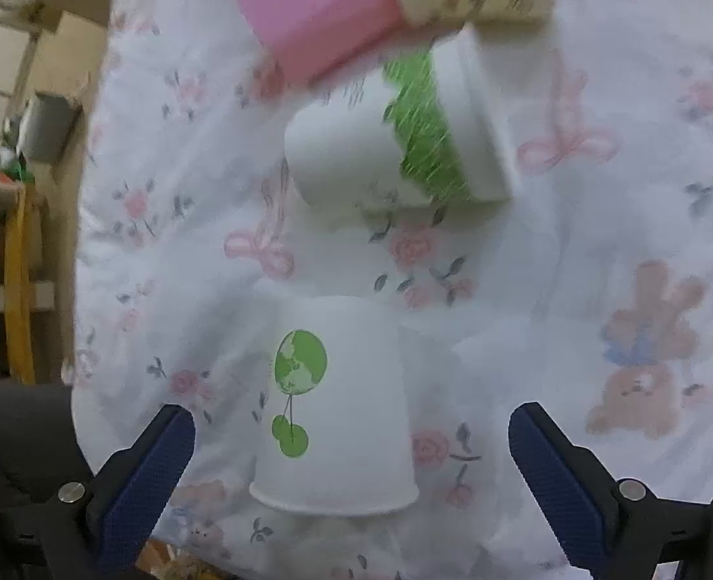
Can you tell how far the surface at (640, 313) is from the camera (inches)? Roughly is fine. 6in
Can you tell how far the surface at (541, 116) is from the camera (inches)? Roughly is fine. 6in
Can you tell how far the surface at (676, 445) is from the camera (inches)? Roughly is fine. 5in
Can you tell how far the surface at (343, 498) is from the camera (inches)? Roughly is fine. 5in
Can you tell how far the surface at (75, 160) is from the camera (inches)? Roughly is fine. 44in
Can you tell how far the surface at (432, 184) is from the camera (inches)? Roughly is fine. 5in
